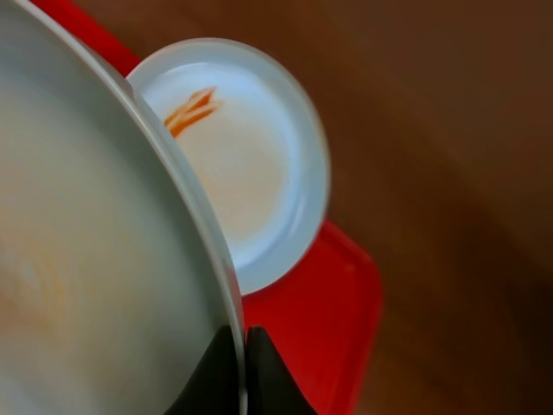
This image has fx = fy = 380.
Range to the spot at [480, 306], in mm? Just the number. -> 525
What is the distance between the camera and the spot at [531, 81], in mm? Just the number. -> 388
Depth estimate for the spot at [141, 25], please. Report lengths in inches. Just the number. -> 10.6
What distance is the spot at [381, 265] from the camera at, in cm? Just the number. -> 40.7
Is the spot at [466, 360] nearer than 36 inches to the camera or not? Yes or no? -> yes
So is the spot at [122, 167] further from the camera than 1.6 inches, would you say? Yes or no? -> yes
